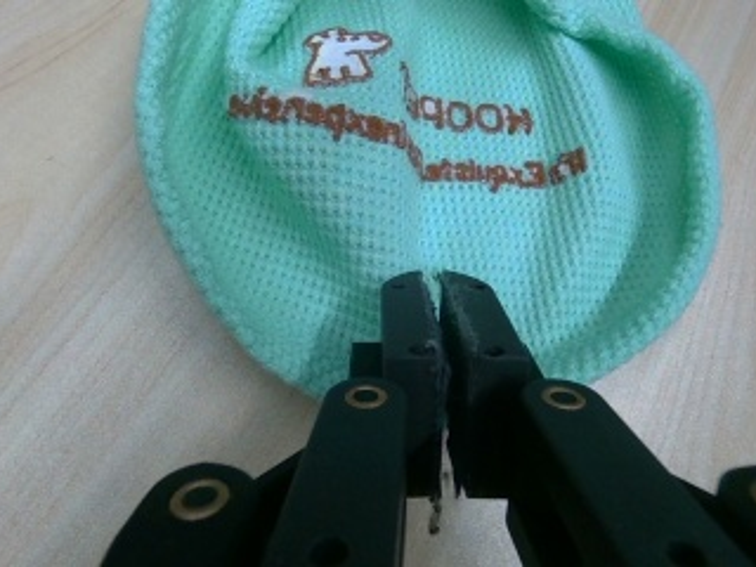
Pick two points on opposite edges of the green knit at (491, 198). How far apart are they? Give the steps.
Physical span ≈ 12.0 cm
Endpoints: (154, 198), (719, 198)
Span in the image = 719 − 154 = 565 px
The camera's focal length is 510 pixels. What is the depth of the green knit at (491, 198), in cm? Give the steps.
Distance = focal length × physical span ÷ span in the image = 510 × 12.0 ÷ 565 = 10.8 cm
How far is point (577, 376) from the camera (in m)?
0.096
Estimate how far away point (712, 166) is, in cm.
11.8
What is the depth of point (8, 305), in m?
0.105
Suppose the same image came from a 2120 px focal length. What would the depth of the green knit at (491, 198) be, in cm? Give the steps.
Distance = focal length × physical span ÷ span in the image = 2120 × 12.0 ÷ 565 = 45.0 cm
